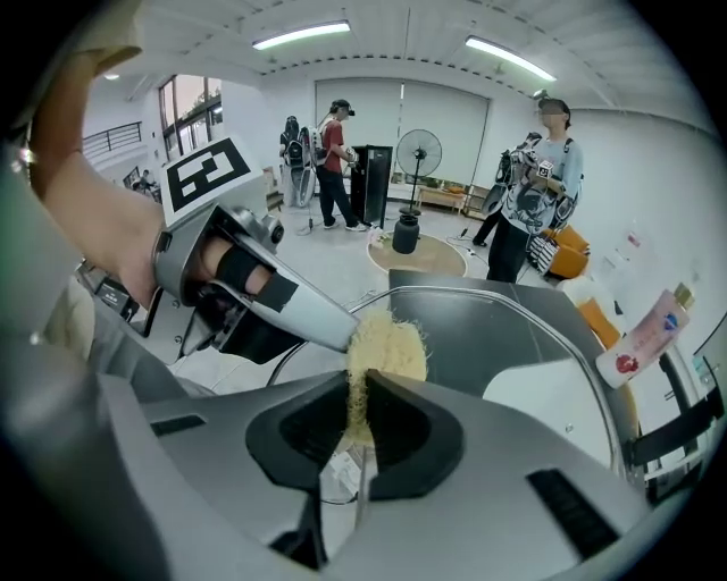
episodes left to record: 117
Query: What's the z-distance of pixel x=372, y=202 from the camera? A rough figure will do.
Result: 2.1 m
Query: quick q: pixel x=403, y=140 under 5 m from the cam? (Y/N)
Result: Y
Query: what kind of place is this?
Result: a white indoor workspace or lab
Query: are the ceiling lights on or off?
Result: on
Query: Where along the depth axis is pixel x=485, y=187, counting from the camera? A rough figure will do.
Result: 2.9 m
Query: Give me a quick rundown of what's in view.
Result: A gripper's jaws are holding a pale yellow, fibrous sponge-like item over a dark tabletop, with an arm wearing another device with a black and white marker on the left. A pink and white bottle is on the right. Behind are people wearing caps and backpacks, and a standing fan in a white room.
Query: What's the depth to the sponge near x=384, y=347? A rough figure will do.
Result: 0.1 m
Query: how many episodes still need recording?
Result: 117 episodes
